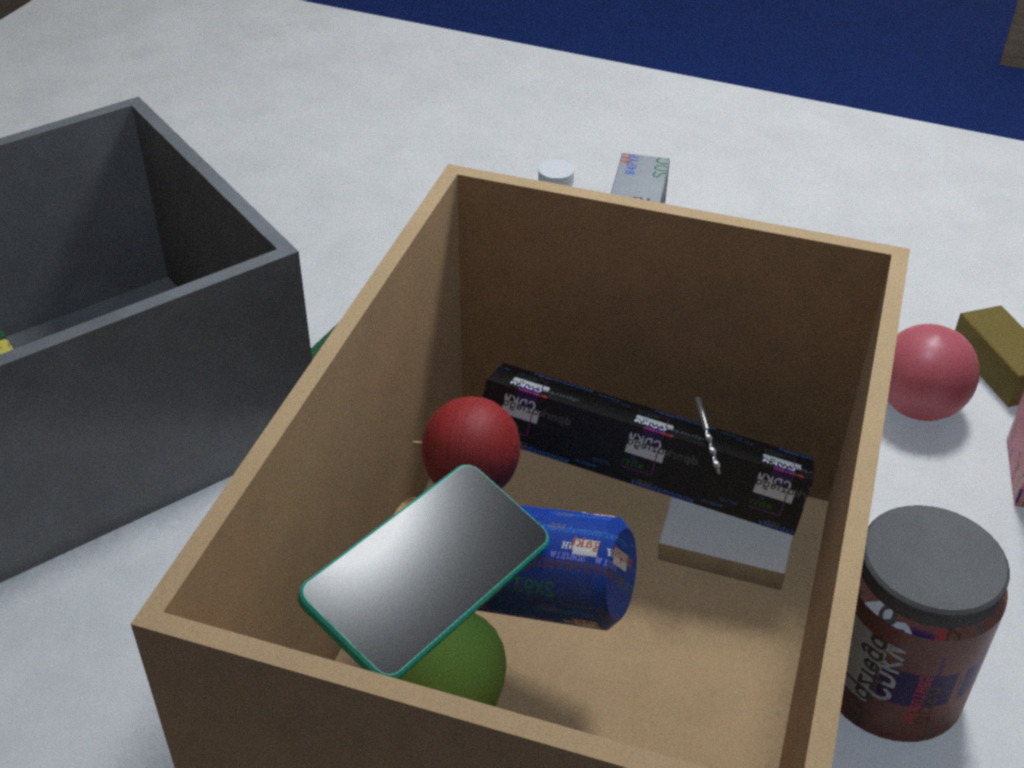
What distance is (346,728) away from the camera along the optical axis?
54.7cm

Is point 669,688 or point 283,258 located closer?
point 669,688

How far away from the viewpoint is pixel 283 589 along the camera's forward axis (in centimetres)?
68.6

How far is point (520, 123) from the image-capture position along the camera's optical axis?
1.309 m

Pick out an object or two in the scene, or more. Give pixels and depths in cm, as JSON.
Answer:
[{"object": "phone", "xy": [423, 572], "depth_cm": 66.2}]

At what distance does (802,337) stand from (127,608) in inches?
18.83

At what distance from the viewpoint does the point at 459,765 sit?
1.761 feet

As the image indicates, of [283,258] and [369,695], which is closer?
[369,695]

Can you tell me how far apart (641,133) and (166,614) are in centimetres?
87.4

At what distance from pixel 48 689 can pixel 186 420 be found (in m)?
0.196

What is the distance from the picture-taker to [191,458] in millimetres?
888

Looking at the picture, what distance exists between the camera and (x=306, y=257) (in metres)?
1.128

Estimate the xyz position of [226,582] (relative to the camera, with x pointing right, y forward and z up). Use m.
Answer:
(-0.139, 0.611, -0.097)

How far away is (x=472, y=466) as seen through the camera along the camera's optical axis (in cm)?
72.1

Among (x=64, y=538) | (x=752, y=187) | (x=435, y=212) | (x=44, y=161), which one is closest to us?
(x=435, y=212)

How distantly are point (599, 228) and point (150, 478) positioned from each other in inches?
14.00

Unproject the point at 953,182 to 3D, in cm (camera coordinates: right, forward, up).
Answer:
(43.3, 123.2, 19.7)

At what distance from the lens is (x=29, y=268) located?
1.013 meters
